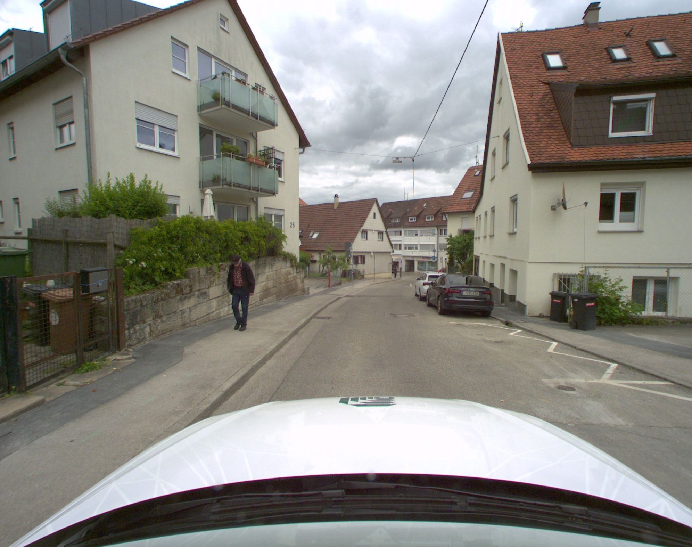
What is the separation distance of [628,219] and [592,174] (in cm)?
183

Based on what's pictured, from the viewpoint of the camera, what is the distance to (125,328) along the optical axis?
557 centimetres

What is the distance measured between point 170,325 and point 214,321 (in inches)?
66.8

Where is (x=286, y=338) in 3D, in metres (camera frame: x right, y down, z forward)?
(-1.25, 1.37, 7.31)

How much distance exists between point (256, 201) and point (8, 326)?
12233 millimetres

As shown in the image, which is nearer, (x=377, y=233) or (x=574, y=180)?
(x=574, y=180)

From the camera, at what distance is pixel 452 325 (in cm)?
920

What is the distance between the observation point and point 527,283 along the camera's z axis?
1074 centimetres

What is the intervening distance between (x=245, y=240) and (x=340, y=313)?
4.04m

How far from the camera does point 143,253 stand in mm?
6318

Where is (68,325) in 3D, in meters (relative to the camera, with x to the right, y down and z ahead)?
(-3.80, 0.70, 4.84)

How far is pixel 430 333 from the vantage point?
8018mm

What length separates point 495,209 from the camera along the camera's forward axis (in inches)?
632

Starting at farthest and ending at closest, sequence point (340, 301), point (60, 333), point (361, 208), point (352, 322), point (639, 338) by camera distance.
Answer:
1. point (361, 208)
2. point (340, 301)
3. point (352, 322)
4. point (639, 338)
5. point (60, 333)

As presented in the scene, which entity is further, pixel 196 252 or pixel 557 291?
pixel 557 291

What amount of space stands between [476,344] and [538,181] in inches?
259

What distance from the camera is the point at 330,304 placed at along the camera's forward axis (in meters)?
14.9

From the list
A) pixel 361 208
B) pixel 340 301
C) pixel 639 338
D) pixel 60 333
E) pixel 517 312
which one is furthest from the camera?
pixel 361 208

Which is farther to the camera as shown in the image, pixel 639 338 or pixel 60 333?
pixel 639 338

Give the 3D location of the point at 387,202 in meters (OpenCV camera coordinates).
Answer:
(9.69, -16.19, 77.26)

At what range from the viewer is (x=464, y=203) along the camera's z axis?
3468cm

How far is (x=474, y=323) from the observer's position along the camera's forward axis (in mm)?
9695

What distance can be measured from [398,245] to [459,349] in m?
63.8
